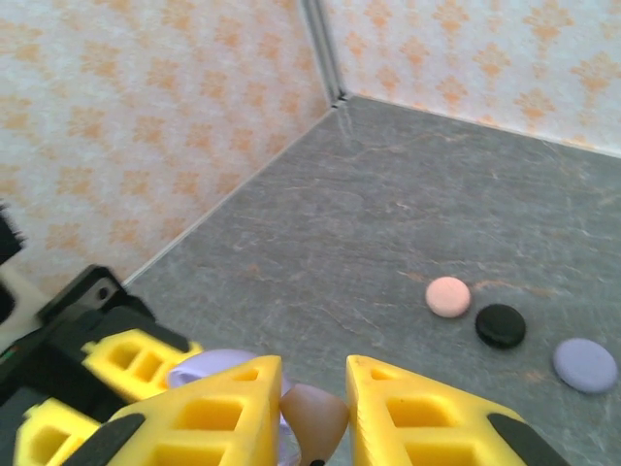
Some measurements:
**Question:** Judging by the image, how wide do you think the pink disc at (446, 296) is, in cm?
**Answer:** I'd put it at 5.0 cm.

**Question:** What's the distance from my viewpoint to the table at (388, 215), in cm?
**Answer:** Estimated at 56.7 cm.

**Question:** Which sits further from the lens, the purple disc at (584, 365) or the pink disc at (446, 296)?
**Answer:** The pink disc is further.

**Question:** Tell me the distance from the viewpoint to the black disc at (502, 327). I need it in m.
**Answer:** I'd say 0.394 m.

